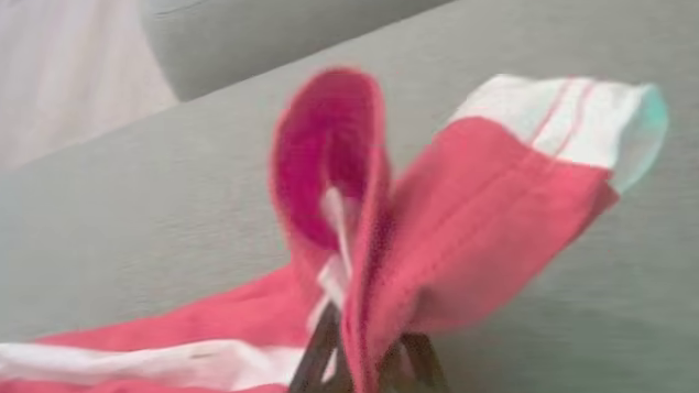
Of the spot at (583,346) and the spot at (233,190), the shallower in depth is the spot at (583,346).
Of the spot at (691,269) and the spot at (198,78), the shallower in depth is the spot at (691,269).
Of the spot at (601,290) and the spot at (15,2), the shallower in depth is the spot at (601,290).
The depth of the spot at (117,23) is one thousand two hundred ninety-one millimetres.
